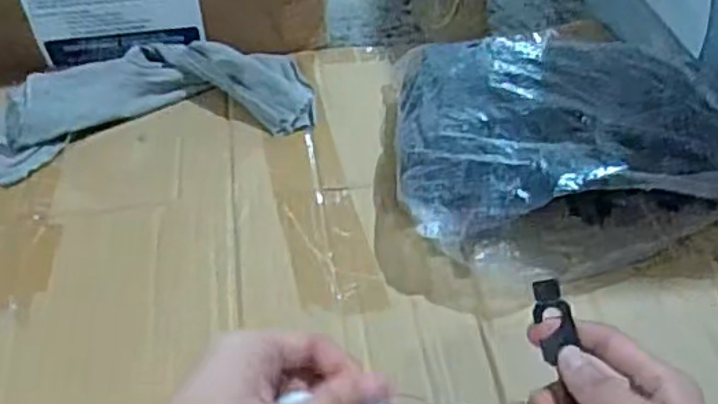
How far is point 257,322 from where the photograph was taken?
48.1 cm

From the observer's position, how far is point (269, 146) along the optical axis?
596 mm

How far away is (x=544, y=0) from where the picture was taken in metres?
0.798

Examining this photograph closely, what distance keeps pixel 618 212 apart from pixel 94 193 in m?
0.370

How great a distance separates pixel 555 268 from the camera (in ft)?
1.666

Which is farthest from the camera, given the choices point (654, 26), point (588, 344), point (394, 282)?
point (654, 26)

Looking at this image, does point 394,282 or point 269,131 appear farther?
point 269,131

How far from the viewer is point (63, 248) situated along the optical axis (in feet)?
1.697

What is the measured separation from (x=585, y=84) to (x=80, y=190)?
1.197 ft

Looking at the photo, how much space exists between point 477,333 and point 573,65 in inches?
8.11

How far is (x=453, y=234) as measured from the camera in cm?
47.5

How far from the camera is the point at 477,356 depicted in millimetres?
465

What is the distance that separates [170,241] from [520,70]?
0.270m

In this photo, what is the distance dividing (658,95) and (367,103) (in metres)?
0.232

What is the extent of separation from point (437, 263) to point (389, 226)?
0.144ft

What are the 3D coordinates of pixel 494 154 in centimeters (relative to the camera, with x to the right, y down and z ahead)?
(8.5, -3.0, 47.9)

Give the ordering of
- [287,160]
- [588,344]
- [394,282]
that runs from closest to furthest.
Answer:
[588,344]
[394,282]
[287,160]

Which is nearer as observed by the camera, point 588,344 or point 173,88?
point 588,344

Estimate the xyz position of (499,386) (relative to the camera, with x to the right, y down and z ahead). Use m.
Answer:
(0.081, 0.106, 0.450)

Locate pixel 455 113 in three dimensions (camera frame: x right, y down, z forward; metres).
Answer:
(0.066, -0.061, 0.525)

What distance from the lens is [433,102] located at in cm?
54.4

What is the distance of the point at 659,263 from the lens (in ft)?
1.671

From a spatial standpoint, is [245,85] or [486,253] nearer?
[486,253]
